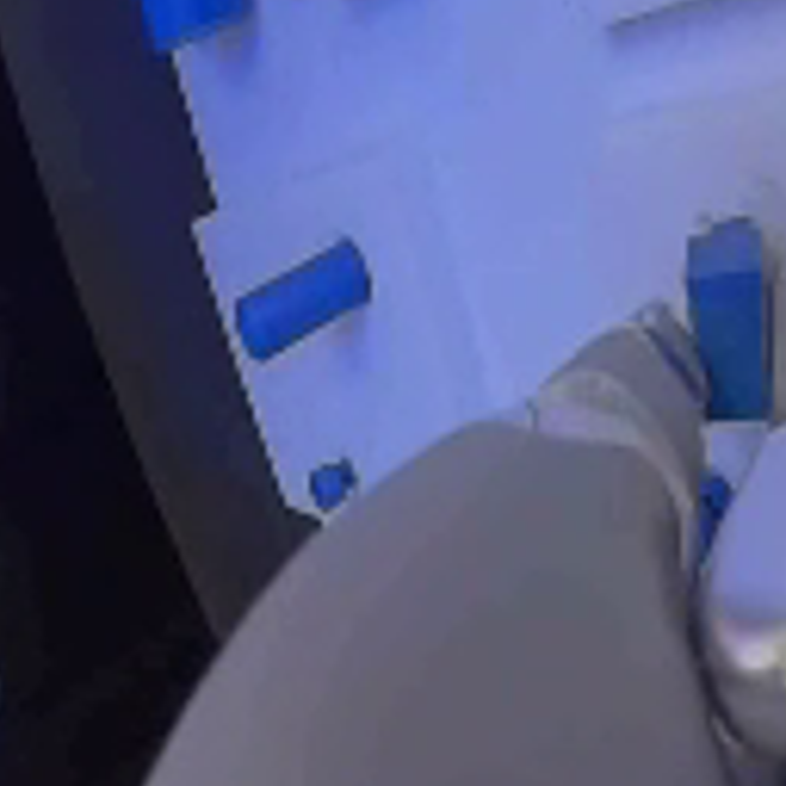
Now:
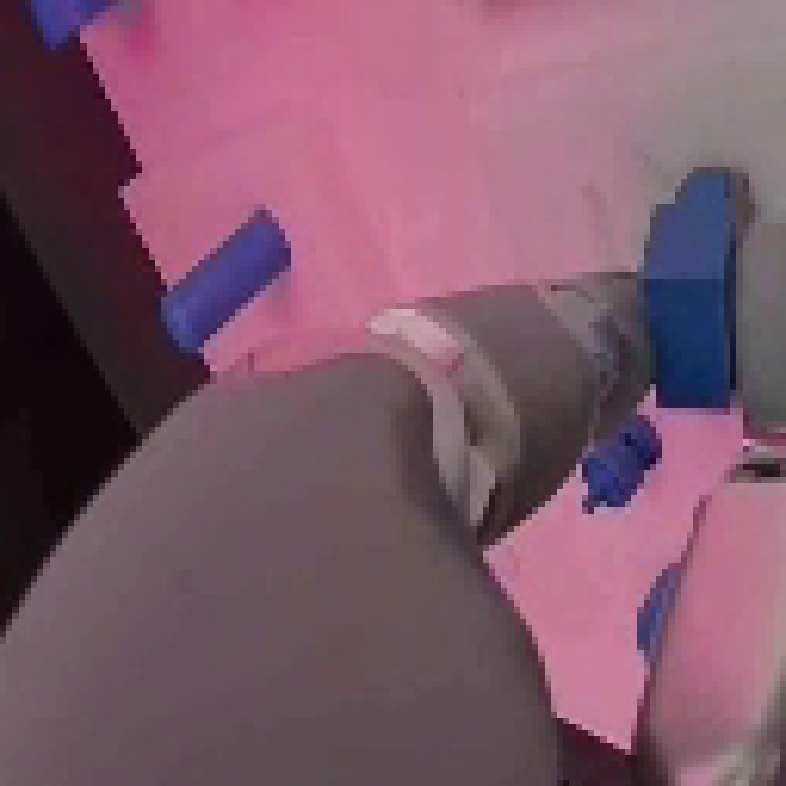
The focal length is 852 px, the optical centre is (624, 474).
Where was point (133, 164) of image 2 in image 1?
[207, 197]
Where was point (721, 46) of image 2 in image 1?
out of view
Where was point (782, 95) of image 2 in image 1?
out of view
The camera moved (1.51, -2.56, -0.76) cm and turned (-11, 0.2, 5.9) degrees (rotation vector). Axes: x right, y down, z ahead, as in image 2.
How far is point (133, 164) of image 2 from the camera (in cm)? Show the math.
In image 1: (207, 197)
Lens distortion: too large to triangulate
Estimated depth ~ 27.0 cm
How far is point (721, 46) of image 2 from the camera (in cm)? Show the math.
In image 1: out of view, so can't triangulate
Estimated depth ~ 12.1 cm
